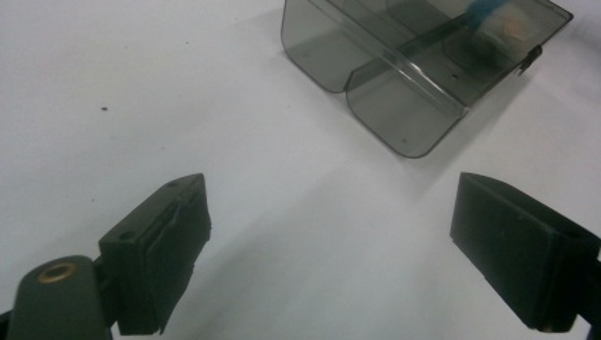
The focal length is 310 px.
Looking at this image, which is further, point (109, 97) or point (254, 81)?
point (254, 81)

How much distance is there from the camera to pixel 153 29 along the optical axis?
0.637 feet

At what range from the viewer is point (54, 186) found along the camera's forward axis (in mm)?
129

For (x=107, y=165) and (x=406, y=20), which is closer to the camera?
(x=107, y=165)

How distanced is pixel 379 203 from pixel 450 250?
0.041 m

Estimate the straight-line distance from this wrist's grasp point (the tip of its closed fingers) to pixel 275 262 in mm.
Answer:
42

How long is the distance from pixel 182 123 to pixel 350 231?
0.101 meters

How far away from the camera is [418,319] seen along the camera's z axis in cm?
13.1

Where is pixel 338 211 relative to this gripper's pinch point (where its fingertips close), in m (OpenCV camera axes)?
(0.009, 0.013, 0.037)

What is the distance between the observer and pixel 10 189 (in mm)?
124

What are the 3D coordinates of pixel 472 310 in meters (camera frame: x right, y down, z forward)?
(0.078, 0.064, 0.138)

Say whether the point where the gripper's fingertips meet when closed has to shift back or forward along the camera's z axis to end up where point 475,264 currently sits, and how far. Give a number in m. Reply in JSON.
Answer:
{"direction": "back", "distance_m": 0.028}

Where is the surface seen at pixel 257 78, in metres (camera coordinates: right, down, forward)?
(-0.027, -0.057, 0.190)

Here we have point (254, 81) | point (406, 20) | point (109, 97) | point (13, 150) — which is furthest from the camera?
point (406, 20)

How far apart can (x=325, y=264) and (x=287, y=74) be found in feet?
0.401

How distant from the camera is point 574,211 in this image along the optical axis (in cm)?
18.7

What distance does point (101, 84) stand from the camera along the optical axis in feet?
0.532

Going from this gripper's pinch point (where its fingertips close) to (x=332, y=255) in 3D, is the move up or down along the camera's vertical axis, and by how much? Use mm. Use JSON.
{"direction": "down", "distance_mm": 31}

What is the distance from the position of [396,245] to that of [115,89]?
0.165m

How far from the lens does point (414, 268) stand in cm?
14.3

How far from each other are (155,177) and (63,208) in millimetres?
36

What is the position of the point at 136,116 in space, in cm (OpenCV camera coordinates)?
(-8.3, -2.7, 15.6)

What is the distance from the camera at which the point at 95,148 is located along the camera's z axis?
142 mm

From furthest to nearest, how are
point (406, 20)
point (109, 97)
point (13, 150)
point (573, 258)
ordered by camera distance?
point (406, 20) > point (109, 97) > point (13, 150) > point (573, 258)

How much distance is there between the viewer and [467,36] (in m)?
0.235

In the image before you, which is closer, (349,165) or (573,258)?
(573,258)
